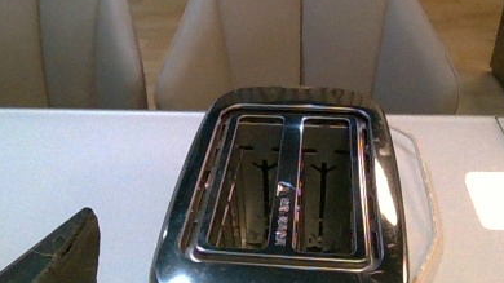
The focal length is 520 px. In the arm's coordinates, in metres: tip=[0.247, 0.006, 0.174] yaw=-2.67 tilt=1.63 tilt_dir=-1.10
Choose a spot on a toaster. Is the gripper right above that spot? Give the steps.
Toaster: pixel (281, 269)
Spot straight below the gripper: below the picture
Error right in the picture ~ -0.005 m
Error up in the picture ~ 0.146 m
Picture right, in the arm's axes = (cos(yaw), sin(yaw)) = (cos(-2.67), sin(-2.67)) = (-0.891, -0.454)
Picture up, in the arm's axes = (-sin(yaw), cos(yaw)) = (0.454, -0.891)
Move = error right * picture right + error up * picture up = -0.005 * (-0.891, -0.454) + 0.146 * (0.454, -0.891) = (0.071, -0.128) m
Goal = tip + move = (0.247, 0.006) + (0.071, -0.128) = (0.318, -0.122) m
Length of the move = sqrt(0.071**2 + (-0.128)**2) = 0.146 m
Lined up (within 0.02 m)? 0.146 >= 0.02, so no
